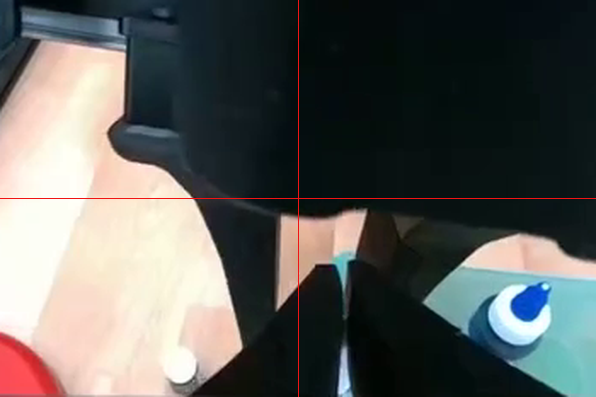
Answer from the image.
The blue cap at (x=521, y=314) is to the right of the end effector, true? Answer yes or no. yes
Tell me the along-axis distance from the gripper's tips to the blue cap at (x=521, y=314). Approximately 0.138 metres.
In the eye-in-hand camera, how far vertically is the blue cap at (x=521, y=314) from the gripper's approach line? 0.096 metres down in the tool frame.
